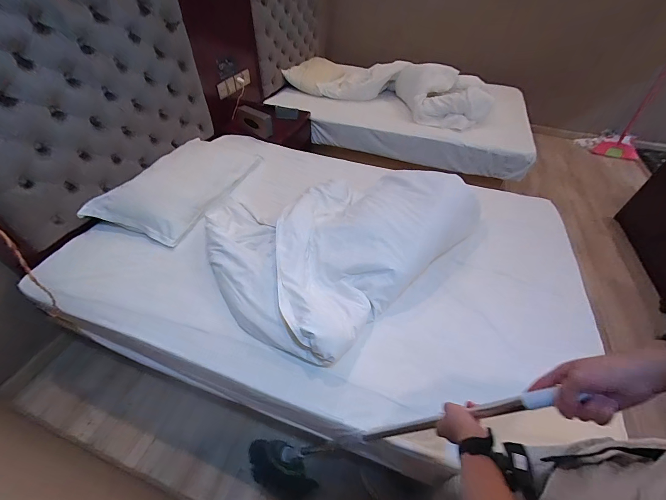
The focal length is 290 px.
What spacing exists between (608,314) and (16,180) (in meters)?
3.17

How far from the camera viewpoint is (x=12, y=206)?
43.30 inches

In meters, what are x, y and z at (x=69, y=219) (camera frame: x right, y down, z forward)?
(-1.139, -0.131, 1.261)

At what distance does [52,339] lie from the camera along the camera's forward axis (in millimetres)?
1333

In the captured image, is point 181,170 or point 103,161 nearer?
point 103,161

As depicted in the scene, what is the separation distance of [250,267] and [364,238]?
446mm

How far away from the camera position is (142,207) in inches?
54.79

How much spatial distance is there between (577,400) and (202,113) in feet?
7.62

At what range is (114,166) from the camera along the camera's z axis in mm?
1424

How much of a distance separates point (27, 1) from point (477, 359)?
1948 millimetres

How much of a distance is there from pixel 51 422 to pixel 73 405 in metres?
0.08

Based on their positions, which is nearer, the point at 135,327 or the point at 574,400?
the point at 574,400

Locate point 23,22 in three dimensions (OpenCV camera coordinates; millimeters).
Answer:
(-1075, -789, 1010)

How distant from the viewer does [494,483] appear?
381mm

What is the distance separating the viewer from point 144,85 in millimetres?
1557

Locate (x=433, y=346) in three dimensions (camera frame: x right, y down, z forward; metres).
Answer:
(0.340, 0.324, 0.981)

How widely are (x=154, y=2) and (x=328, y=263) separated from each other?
5.357ft

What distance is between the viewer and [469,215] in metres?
1.35

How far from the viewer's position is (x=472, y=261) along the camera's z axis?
1255 mm

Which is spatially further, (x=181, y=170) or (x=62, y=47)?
(x=181, y=170)

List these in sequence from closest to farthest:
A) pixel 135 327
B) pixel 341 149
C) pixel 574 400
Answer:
1. pixel 574 400
2. pixel 135 327
3. pixel 341 149

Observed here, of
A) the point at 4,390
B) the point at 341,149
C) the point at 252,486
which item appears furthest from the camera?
the point at 341,149

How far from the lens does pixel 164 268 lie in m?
1.23
